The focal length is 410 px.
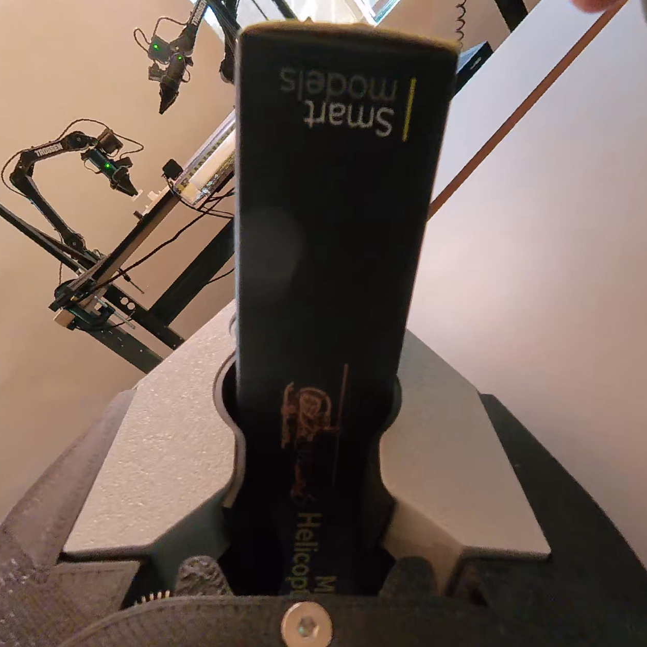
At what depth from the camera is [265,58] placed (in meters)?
0.066

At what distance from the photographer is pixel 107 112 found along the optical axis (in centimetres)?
211.0

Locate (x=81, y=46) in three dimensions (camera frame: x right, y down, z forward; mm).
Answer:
(-1153, -1307, 2022)

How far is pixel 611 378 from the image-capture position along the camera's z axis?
16.2 centimetres

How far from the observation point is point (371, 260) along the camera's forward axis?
78 mm

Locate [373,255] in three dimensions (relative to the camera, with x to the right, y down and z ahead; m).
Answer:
(0.009, -0.012, 0.078)

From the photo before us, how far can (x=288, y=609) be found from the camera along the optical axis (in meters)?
0.050

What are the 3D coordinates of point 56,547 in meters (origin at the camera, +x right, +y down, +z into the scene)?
(-0.041, 0.034, 0.059)

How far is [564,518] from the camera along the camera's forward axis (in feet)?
0.218

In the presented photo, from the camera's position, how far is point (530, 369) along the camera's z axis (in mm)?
189

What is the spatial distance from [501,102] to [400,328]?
1.388 ft

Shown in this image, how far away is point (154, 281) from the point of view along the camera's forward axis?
7.615 feet

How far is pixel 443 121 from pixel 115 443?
0.082 meters

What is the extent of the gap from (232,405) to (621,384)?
14.5cm

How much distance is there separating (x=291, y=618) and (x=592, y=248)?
225 mm

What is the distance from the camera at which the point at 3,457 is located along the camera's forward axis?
7.486 ft
